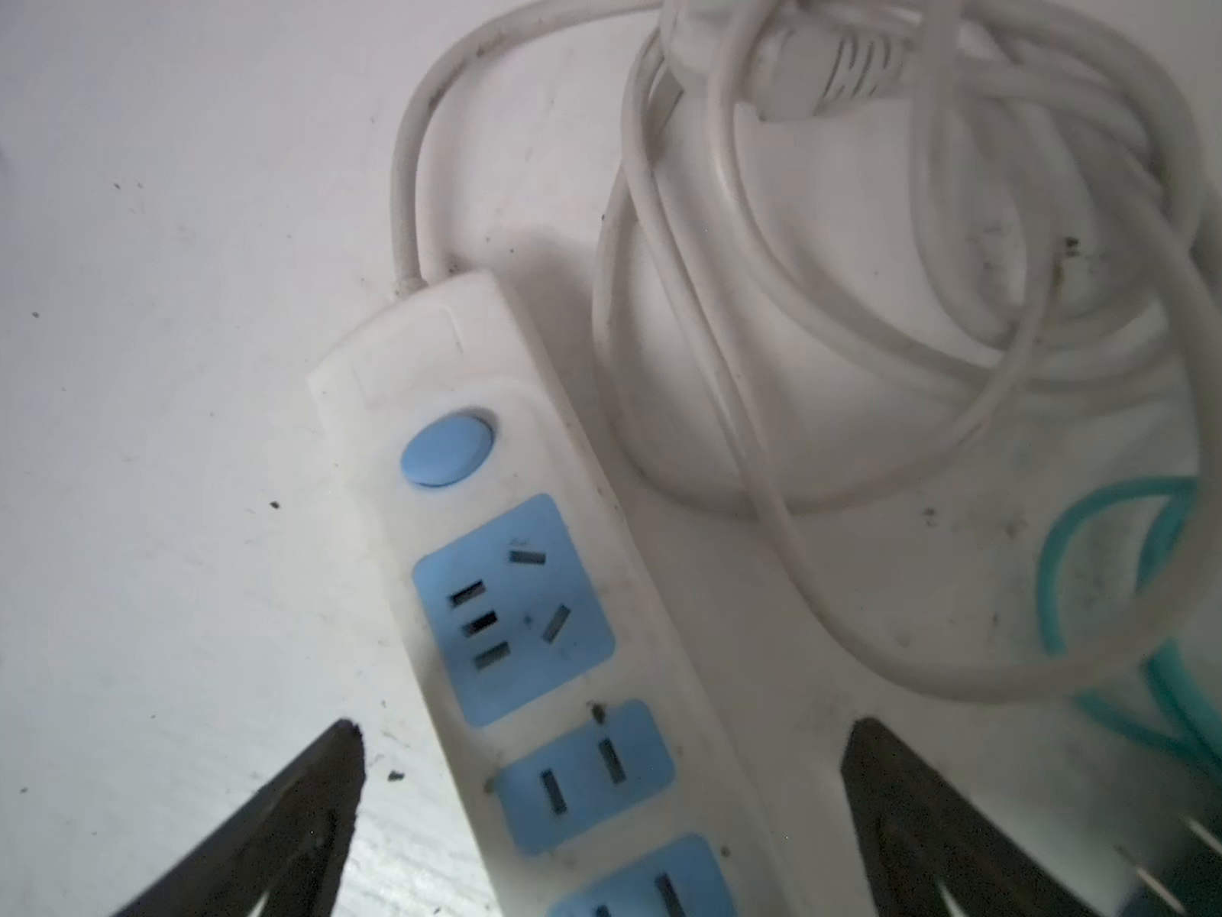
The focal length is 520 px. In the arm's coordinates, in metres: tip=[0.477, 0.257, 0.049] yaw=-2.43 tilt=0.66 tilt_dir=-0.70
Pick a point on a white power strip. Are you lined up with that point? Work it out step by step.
White power strip: at (607, 794)
Going straight down, the gripper lands at: (608, 725)
Gap right in the image ≈ -0.001 m
Gap up in the image ≈ -0.012 m
Image right, in the arm's axes = (cos(yaw), sin(yaw)) = (cos(-2.43), sin(-2.43)) = (-0.757, -0.653)
Image up, in the arm's axes = (-sin(yaw), cos(yaw)) = (0.653, -0.757)
Move = gap right · image right + gap up · image up = -0.001 · (-0.757, -0.653) + (-0.012) · (0.653, -0.757) = (-0.007, 0.010) m
New position = tip + move = (0.477, 0.257) + (-0.007, 0.010) = (0.470, 0.267) m
Length of the move = √((-0.007)² + 0.010²) = 0.012 m
Lined up (within 0.02 m)? 0.012 < 0.02, so yes
